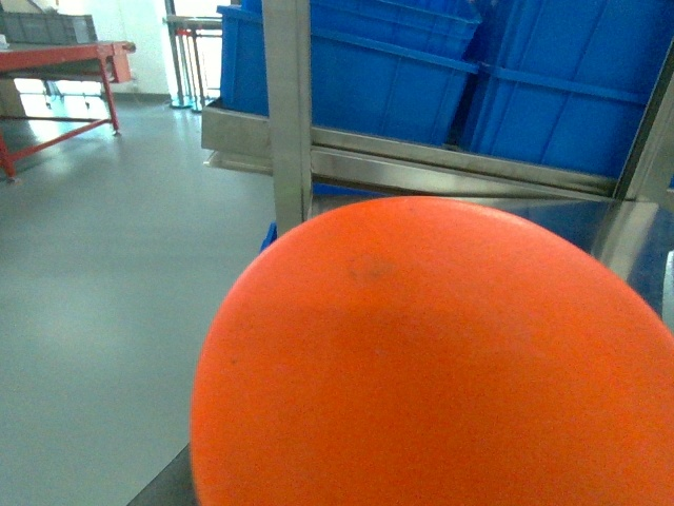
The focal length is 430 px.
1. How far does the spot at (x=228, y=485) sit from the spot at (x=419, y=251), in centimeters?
It's about 4.8 centimeters.
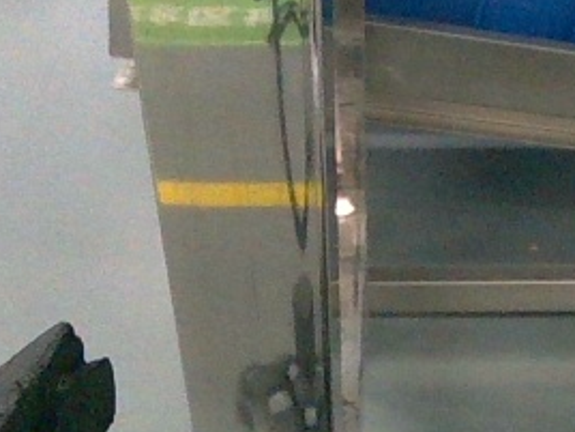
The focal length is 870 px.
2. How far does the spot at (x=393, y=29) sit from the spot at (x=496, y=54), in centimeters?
It's about 10.3 centimeters.
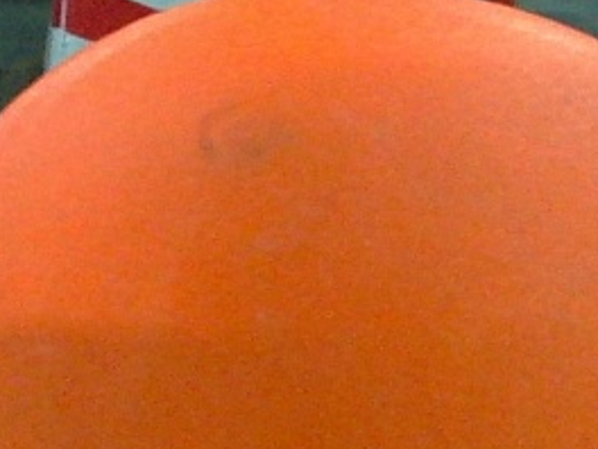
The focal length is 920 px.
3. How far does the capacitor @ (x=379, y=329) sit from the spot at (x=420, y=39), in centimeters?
It's about 3.2 centimeters.
